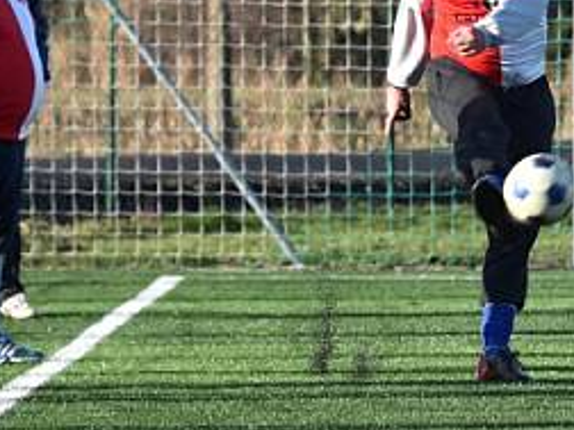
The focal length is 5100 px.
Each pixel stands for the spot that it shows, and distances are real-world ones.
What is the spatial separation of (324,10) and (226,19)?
89 centimetres

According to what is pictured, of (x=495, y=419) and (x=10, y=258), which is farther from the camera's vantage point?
(x=10, y=258)

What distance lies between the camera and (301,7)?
3796cm

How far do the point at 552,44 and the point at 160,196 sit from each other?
13.7 ft

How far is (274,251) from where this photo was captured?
1424 inches

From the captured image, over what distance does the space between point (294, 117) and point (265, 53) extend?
957 millimetres

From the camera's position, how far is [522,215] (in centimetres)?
1956

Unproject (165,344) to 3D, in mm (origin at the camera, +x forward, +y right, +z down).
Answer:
(23192, -553, 589)

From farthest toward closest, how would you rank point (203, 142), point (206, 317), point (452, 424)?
point (203, 142), point (206, 317), point (452, 424)

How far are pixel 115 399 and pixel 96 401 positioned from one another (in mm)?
181

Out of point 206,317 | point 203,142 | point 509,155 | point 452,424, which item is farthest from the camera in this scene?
point 203,142

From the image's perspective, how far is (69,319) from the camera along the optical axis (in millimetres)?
26052

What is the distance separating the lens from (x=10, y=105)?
2152cm

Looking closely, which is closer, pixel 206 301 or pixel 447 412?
pixel 447 412

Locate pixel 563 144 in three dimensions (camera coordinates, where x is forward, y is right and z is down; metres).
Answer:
(37.70, 2.05, -0.52)

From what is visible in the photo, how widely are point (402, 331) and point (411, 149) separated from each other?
13652 millimetres

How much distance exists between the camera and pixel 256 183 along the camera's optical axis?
38272mm

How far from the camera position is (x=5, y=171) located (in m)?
21.7

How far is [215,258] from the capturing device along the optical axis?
117 feet

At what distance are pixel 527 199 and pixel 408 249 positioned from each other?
58.0ft

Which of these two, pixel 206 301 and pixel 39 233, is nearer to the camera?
pixel 206 301

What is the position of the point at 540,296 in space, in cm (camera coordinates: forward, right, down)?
(2876, 143, 46)

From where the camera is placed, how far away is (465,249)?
37017 millimetres
